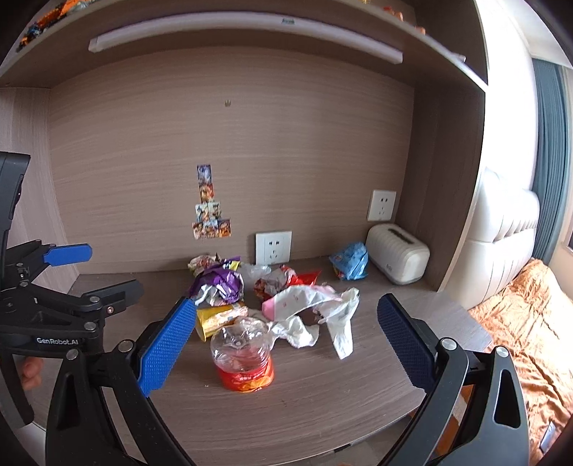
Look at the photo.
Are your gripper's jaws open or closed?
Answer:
Open
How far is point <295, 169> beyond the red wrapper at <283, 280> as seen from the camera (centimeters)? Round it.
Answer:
8 cm.
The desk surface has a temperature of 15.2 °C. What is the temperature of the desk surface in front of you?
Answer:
15.2 °C
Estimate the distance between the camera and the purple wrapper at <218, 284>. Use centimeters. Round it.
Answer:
34 cm.
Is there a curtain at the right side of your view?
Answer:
Yes, a blue-grey curtain hangs there.
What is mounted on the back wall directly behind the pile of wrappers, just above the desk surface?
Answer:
A white wall socket plate
